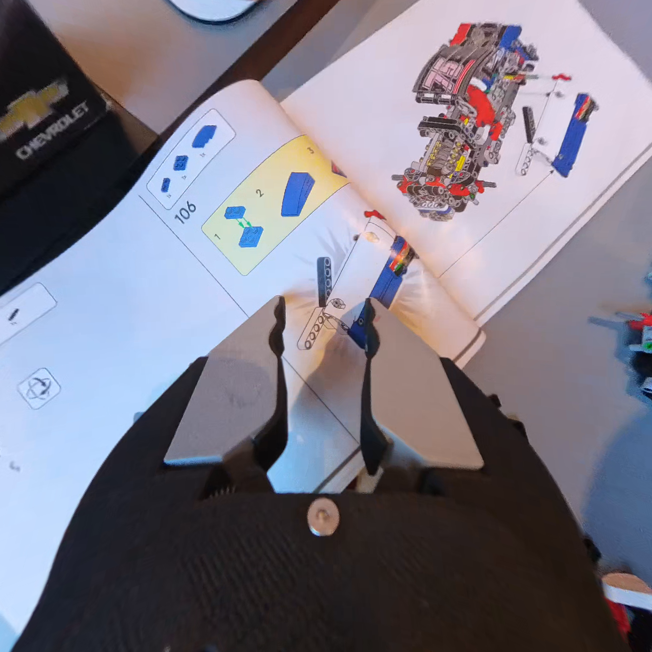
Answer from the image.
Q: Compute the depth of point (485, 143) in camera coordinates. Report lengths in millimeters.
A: 187 millimeters
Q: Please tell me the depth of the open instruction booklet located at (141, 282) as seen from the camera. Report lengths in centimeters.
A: 15.2 centimeters
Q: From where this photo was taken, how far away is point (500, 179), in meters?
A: 0.186 meters
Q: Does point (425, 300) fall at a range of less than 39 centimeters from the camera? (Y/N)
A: Y
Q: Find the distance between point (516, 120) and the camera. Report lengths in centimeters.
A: 19.3 centimeters
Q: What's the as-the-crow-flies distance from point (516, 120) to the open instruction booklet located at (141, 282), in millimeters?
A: 269 millimeters
